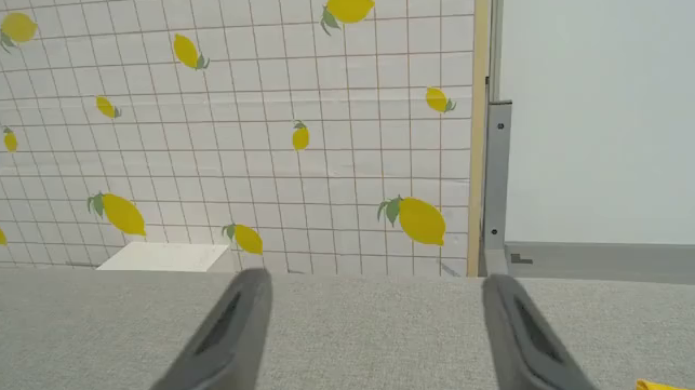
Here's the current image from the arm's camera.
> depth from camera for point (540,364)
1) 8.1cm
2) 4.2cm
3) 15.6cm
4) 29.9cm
1
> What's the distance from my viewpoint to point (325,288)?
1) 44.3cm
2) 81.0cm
1
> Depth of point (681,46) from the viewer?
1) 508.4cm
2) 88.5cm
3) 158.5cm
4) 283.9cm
2
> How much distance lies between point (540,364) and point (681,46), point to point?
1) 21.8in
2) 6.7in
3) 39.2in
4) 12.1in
3
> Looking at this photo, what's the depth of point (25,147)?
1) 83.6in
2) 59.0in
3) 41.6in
3
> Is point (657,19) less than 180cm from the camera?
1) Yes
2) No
1
